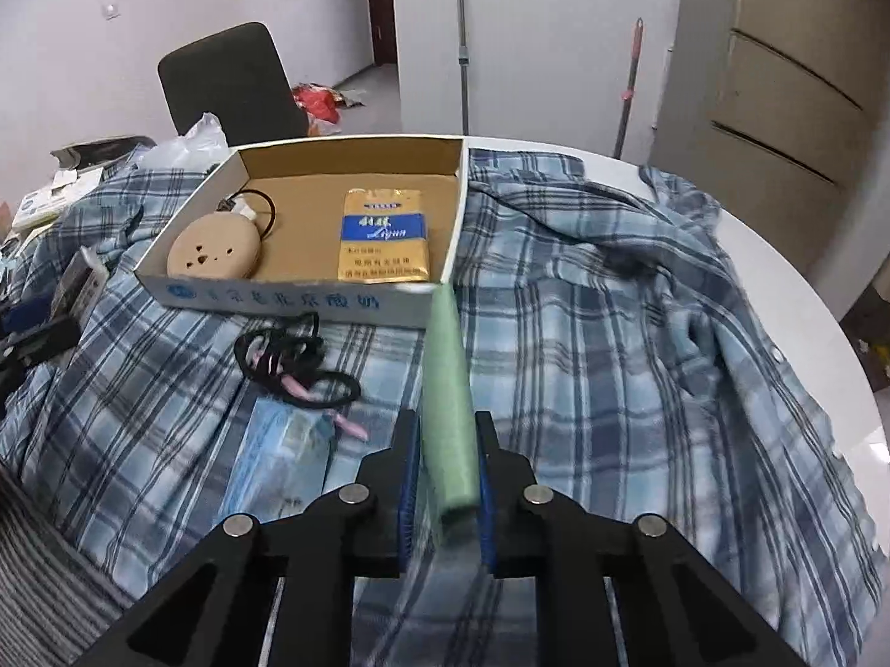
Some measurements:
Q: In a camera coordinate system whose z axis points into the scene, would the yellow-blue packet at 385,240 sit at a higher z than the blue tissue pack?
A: Yes.
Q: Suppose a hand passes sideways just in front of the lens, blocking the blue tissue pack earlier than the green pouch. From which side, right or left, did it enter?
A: Left.
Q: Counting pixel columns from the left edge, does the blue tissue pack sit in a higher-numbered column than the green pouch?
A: No.
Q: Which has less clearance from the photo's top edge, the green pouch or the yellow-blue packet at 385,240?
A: The yellow-blue packet.
